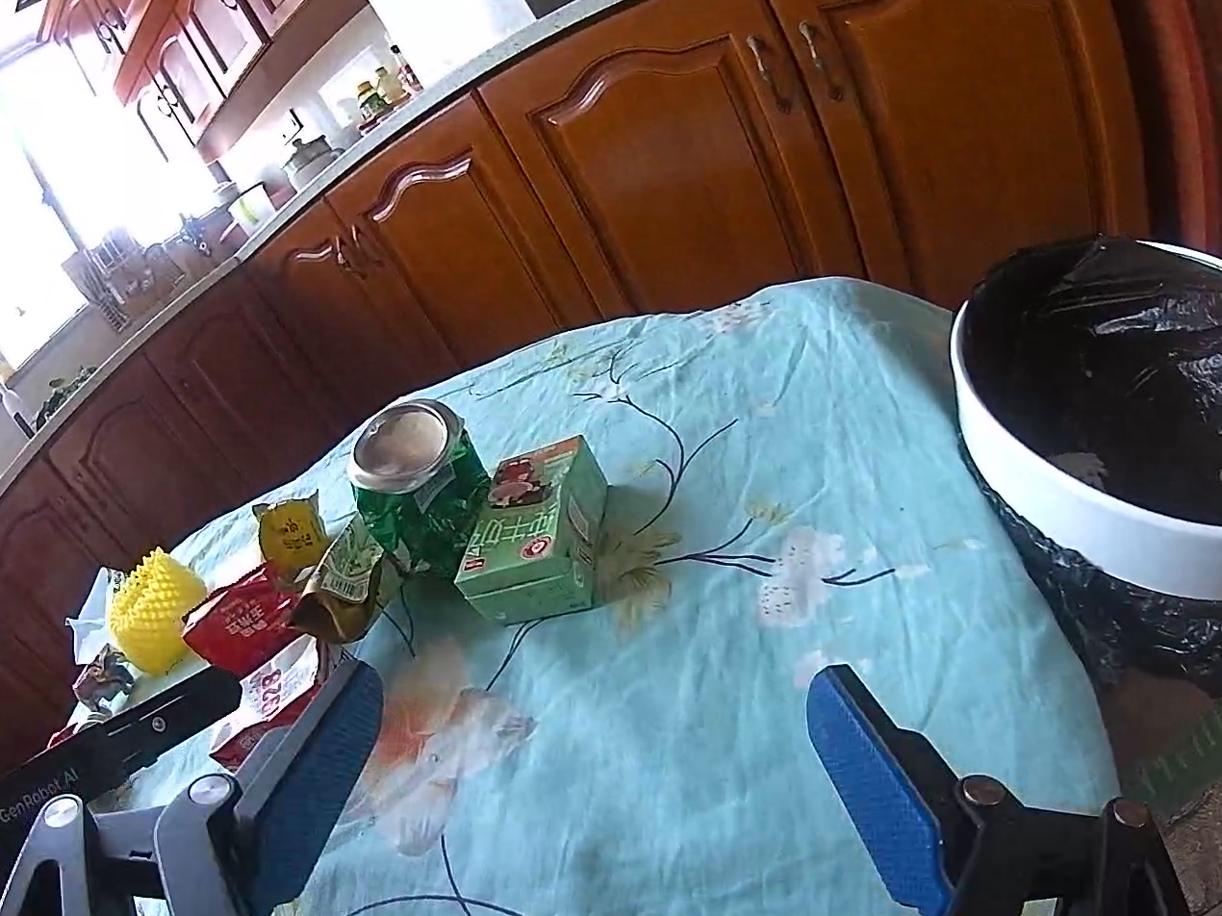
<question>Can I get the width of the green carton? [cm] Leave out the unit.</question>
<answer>5.3</answer>
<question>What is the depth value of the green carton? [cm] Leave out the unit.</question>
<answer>22.7</answer>
